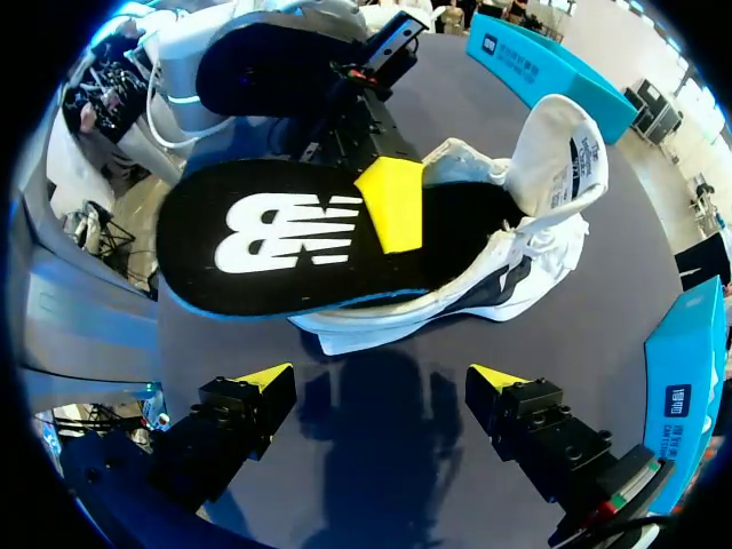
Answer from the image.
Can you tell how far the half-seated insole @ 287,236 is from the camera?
around 7.3cm

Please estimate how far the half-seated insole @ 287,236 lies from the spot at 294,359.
around 15.1cm

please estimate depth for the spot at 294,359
around 19.1cm

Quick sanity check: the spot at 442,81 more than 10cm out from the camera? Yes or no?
yes

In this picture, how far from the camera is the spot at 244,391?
around 6.6cm

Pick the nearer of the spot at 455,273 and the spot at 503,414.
the spot at 503,414

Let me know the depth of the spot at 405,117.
around 28.1cm

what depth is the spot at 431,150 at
around 25.9cm

